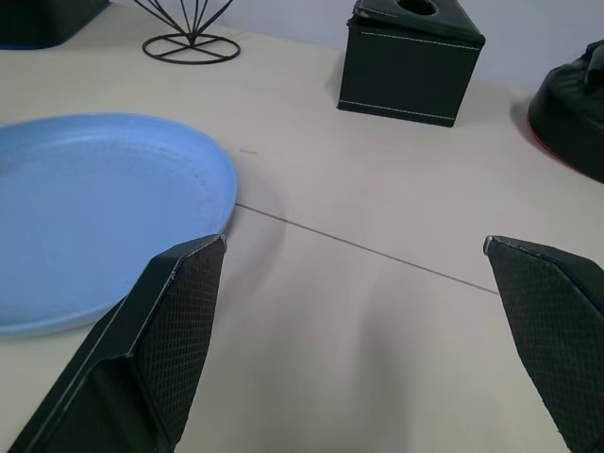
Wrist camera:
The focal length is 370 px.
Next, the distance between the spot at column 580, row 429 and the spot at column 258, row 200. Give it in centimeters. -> Approximately 22.7 cm.
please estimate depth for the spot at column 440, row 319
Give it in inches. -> Estimated at 8.0 in.
